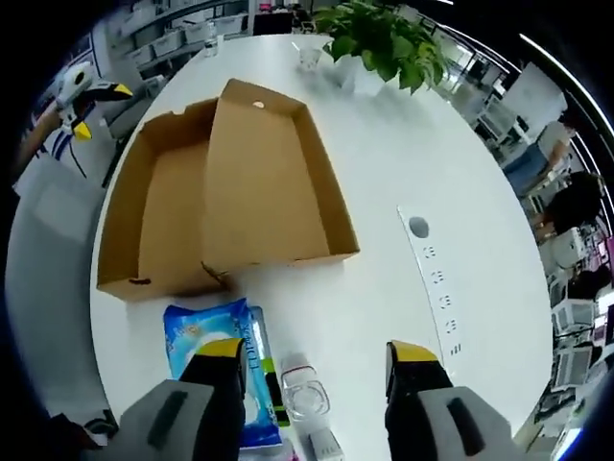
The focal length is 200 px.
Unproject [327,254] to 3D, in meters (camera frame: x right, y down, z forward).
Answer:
(0.015, 0.010, 0.250)

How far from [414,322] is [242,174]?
29.6 cm

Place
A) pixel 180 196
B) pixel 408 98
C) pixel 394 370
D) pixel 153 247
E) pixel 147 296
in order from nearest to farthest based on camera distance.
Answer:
pixel 394 370, pixel 147 296, pixel 153 247, pixel 180 196, pixel 408 98

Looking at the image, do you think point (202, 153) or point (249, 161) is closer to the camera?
point (249, 161)

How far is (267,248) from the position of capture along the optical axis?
7.75 inches

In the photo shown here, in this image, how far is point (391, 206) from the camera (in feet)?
1.026

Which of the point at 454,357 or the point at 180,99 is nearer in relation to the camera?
the point at 454,357

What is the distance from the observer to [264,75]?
0.447 meters

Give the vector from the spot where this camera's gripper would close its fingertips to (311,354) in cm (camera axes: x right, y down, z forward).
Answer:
(-1.6, 7.3, 9.0)

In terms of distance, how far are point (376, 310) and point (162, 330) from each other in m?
0.288

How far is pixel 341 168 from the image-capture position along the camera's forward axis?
0.326m

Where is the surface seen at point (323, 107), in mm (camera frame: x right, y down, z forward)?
(19, -329, 396)

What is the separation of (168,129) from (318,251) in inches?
13.70

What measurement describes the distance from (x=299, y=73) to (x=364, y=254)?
0.611m

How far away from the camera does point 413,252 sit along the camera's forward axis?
28.9cm

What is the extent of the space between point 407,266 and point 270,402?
253 mm

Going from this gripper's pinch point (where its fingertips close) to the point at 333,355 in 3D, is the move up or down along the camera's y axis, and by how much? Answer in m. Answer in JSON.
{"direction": "down", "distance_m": 0.077}

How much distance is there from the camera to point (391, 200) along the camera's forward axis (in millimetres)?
317

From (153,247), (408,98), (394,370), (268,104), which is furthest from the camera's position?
(408,98)

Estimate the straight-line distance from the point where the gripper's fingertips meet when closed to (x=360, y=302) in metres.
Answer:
0.131

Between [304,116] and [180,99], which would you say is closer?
[304,116]

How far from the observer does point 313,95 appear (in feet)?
1.359

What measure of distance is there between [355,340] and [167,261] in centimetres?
27.2

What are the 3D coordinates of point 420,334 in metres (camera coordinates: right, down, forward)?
(0.150, 0.125, 0.243)

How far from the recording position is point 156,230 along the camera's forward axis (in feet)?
0.781

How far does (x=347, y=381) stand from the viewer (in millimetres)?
210

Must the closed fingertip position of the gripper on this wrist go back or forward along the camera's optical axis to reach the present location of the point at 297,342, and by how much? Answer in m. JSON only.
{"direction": "forward", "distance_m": 0.094}
